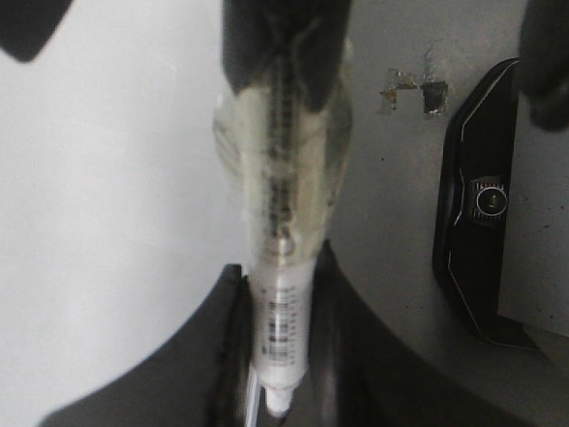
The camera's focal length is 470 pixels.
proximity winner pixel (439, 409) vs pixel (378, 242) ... pixel (439, 409)
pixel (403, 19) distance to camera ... 98 centimeters
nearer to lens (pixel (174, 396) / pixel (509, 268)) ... pixel (174, 396)
